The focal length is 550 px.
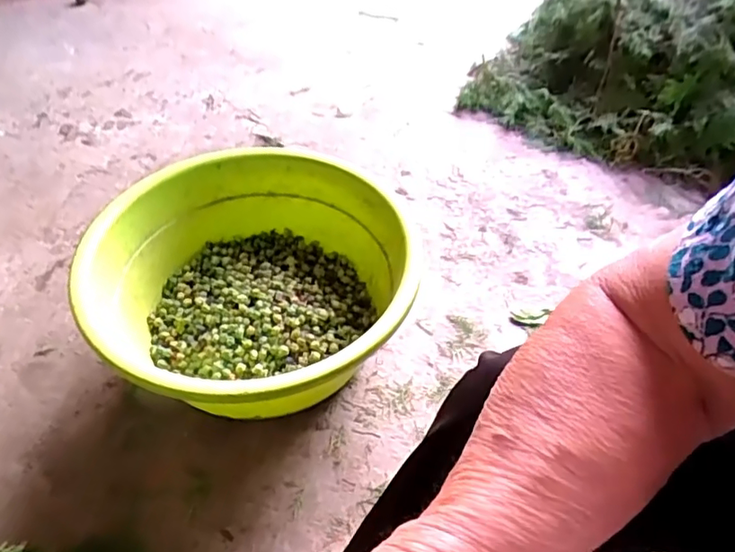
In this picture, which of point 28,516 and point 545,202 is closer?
point 28,516

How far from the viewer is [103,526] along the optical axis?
66.8 cm

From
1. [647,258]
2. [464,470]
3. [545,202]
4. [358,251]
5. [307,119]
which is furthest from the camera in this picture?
[307,119]

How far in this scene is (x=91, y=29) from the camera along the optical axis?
5.140ft

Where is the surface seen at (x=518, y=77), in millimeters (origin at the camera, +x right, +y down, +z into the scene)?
(371, -488, 1357)

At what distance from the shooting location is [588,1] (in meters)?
1.372

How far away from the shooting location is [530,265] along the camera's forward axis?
99.1 cm

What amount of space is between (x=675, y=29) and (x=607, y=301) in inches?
47.60

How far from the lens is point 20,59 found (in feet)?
4.754

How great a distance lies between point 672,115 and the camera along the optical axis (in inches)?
45.50

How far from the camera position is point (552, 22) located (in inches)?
54.46

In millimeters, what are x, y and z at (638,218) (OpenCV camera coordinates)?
(532, -114, 1082)

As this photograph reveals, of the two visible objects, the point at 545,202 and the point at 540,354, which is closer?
the point at 540,354

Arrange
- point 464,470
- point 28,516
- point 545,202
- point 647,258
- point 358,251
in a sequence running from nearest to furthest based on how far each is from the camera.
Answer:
point 464,470, point 647,258, point 28,516, point 358,251, point 545,202

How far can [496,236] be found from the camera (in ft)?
3.371

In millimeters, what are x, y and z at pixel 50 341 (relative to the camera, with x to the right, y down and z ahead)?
(-480, 99, 835)

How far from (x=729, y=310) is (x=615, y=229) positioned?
901 mm

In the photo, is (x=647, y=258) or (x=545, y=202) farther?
(x=545, y=202)

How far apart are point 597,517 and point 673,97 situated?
118.4 centimetres

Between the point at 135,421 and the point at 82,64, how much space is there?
1.075m

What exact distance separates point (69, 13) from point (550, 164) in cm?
147.7

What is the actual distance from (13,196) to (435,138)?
0.857 metres

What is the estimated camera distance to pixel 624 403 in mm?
231
